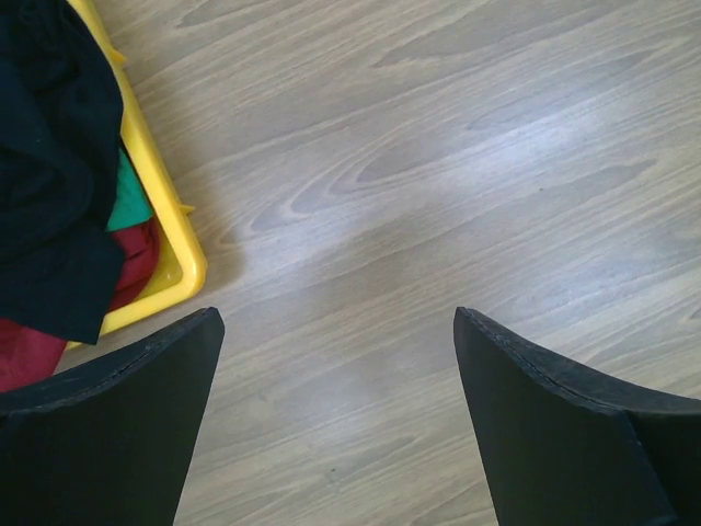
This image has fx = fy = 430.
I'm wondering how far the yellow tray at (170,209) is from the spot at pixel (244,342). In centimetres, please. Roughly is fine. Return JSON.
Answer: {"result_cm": 12}
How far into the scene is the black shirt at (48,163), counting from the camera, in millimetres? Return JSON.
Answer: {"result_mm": 246}
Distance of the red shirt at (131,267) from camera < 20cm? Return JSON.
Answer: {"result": false}
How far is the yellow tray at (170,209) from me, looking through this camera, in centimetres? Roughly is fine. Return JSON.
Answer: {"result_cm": 28}
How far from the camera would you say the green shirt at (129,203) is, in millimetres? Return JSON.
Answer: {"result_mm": 291}
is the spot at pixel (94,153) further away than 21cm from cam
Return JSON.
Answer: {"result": true}
